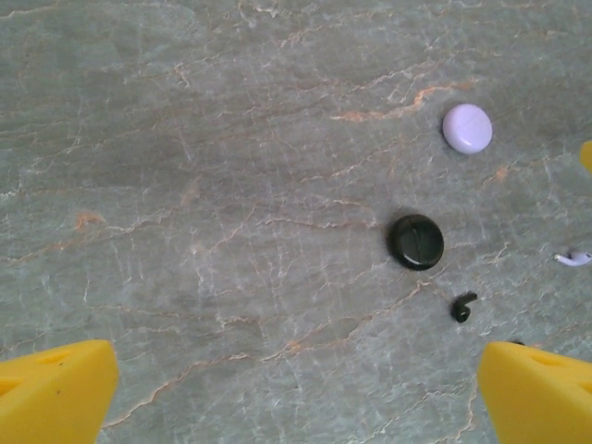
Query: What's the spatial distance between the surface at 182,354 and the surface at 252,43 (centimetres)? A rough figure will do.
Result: 27 cm
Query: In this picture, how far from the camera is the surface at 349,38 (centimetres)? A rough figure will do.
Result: 36 cm
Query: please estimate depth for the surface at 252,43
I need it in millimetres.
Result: 328 mm
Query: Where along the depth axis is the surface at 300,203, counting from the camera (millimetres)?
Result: 307 mm
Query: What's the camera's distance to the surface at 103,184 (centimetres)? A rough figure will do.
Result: 27 cm
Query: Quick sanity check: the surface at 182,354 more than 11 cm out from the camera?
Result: yep
